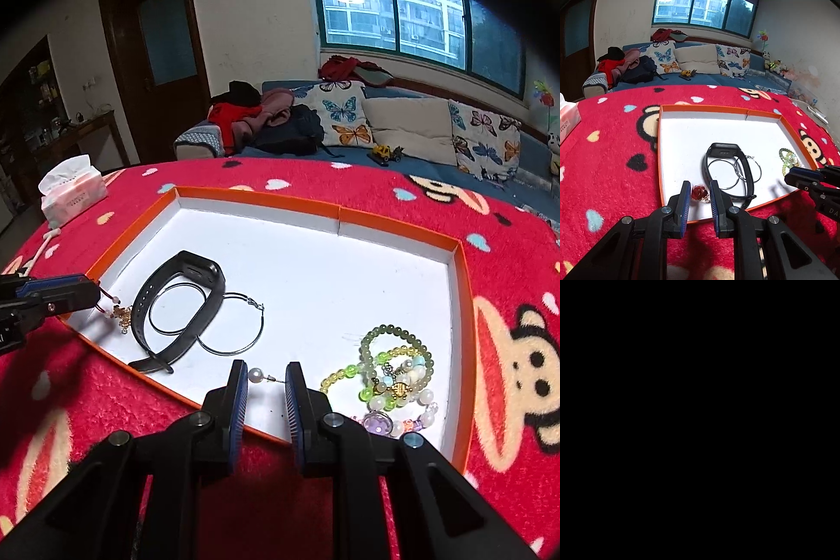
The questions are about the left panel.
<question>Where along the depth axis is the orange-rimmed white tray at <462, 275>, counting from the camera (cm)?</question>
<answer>17.7 centimetres.</answer>
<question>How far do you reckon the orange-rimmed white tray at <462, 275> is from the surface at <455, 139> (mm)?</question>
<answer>Estimated: 1649 millimetres.</answer>
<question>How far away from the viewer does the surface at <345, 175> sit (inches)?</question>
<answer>Roughly 13.2 inches from the viewpoint.</answer>
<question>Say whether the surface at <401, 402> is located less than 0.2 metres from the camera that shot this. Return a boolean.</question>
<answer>True</answer>
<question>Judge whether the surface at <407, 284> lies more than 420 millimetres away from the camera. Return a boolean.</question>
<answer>False</answer>
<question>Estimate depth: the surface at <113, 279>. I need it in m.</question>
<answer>Depth: 0.216 metres.</answer>
